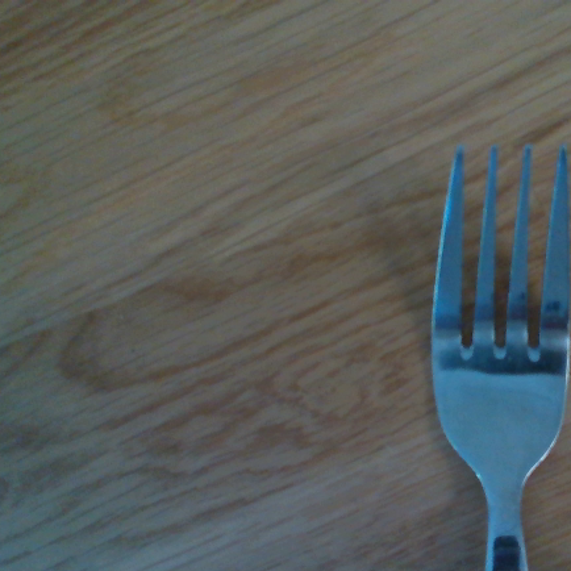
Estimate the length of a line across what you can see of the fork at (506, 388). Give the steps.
Actual size ≈ 2.6 cm
Edge pixels: (434, 388), (565, 388)
Apparent size = 565 - 434 = 131 px
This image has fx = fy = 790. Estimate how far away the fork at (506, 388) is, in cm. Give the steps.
Distance from the camera = focal length · actual size / apparent size = 790 · 2.6 / 131 = 15.7 cm
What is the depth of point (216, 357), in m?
0.166
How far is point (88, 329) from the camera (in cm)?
16.8
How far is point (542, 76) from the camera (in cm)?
17.3
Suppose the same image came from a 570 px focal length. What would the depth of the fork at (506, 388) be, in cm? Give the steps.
Distance from the camera = focal length · actual size / apparent size = 570 · 2.6 / 131 = 11.3 cm
